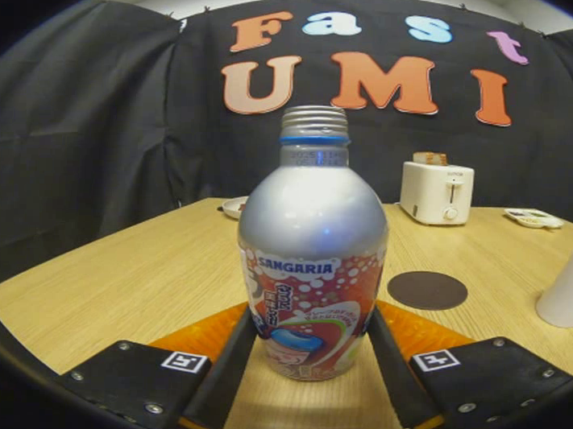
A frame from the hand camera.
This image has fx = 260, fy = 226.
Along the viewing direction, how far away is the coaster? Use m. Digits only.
0.263
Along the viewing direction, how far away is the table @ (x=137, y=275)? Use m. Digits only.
0.286
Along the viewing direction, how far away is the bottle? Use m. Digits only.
0.097
